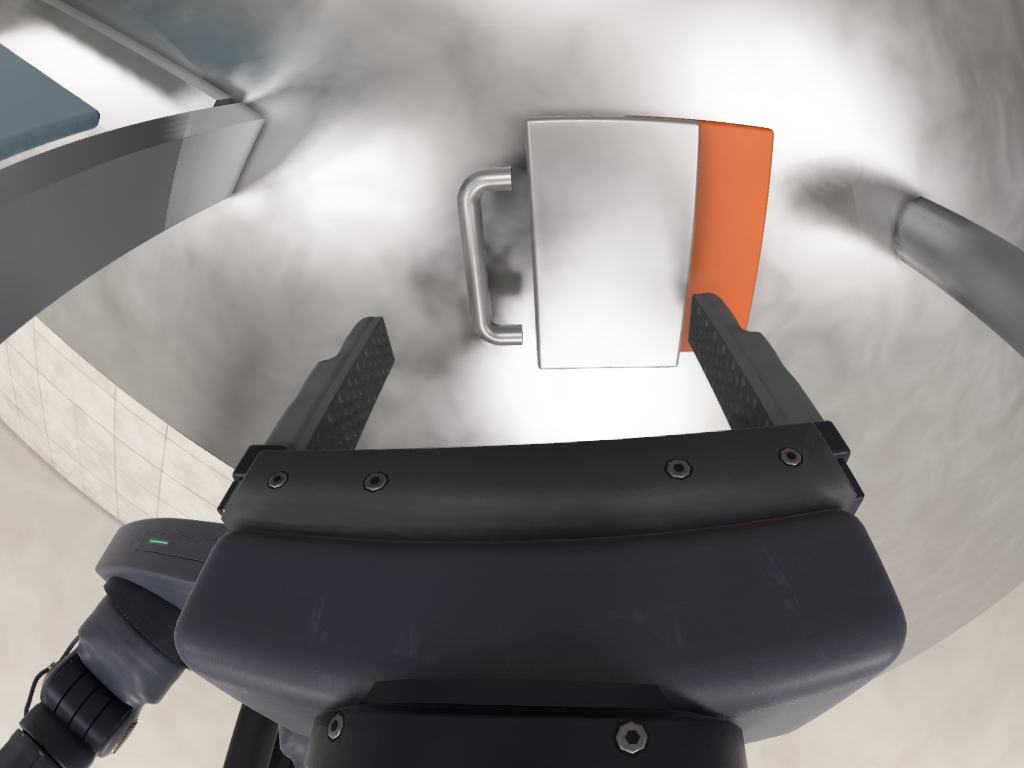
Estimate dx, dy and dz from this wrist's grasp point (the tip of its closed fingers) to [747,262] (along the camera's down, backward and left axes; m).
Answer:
(-0.029, -0.004, -0.087)

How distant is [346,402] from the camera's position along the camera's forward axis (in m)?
0.129

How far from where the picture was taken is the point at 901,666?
146.1 centimetres

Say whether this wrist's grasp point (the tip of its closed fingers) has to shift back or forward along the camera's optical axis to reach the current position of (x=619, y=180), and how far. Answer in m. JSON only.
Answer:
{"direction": "back", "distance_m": 0.021}

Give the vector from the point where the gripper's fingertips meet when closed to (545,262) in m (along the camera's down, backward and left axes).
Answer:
(-0.023, 0.001, -0.003)

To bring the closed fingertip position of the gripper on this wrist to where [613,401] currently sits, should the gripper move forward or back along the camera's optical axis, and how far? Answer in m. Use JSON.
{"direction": "forward", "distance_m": 0.056}

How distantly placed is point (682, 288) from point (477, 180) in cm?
8.5

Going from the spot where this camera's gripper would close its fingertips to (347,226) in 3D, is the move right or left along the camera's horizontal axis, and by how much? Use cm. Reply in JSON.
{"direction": "left", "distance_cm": 7.7}

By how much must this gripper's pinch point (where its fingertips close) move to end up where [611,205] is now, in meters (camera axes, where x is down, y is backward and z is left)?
(-0.041, 0.015, -0.025)

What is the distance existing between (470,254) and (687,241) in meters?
0.078

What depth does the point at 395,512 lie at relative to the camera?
6.9 cm

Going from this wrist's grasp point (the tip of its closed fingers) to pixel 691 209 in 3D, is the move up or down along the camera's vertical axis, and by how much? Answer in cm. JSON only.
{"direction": "up", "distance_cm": 4.1}

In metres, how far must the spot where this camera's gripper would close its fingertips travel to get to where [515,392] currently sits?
0.062

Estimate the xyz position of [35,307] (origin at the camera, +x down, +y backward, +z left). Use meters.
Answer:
(-0.021, -0.074, 0.128)

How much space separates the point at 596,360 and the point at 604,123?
0.093m

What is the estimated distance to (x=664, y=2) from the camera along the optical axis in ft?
0.380

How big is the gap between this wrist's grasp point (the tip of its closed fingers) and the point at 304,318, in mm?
114

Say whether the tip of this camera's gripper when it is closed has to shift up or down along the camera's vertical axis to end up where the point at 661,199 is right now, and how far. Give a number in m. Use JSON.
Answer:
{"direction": "up", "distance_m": 0.043}

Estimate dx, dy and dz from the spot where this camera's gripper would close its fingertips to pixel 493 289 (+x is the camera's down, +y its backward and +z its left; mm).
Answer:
(-19, -26, 17)

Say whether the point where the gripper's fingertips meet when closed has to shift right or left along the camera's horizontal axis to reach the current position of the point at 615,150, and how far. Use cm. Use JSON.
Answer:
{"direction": "right", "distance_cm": 2.5}
